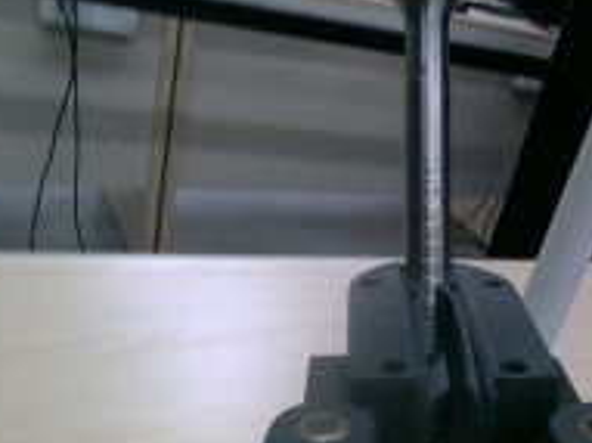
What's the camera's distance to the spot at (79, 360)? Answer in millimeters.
Depth: 401 mm.
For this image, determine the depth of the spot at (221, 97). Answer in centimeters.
Approximately 151.7 cm.
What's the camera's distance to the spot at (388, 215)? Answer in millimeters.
Depth: 2115 mm.
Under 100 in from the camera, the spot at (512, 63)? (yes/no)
yes
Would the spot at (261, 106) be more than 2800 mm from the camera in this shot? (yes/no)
no
